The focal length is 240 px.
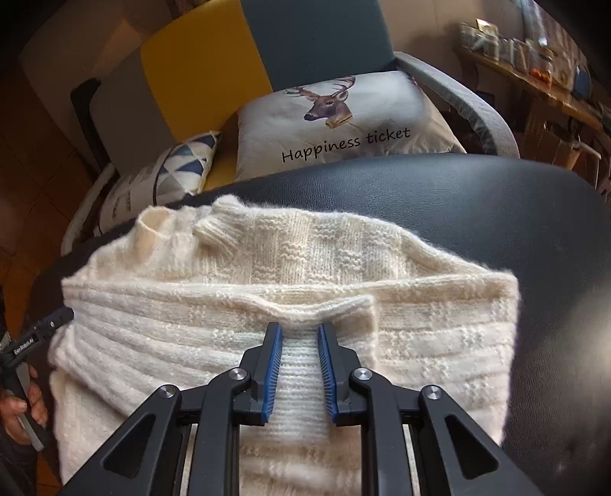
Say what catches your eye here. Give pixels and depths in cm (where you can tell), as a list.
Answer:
- sweater (267, 275): 15.4 cm
- deer pillow (343, 122): 40.5 cm
- cluttered wooden shelf (535, 68)

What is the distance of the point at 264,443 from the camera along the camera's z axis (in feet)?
0.32

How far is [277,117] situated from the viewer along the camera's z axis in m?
0.45

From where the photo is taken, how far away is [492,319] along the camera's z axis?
0.10m

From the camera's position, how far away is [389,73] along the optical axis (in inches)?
16.28

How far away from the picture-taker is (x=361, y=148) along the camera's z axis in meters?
0.42

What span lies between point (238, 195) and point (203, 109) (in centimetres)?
58.9

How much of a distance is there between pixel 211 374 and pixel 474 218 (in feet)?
0.71

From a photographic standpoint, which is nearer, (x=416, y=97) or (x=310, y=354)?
(x=310, y=354)

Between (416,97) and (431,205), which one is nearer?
(431,205)

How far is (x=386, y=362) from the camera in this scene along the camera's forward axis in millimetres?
108

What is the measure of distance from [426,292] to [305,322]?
69 millimetres

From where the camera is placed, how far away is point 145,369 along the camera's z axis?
0.13m

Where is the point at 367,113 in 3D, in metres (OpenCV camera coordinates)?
(0.135, -0.306, 0.391)

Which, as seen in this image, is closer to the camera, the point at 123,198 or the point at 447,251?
the point at 447,251

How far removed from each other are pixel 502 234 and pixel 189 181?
0.61 meters

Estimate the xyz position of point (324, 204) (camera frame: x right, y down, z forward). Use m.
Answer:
(0.019, -0.051, 0.192)

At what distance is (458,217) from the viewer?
152 mm
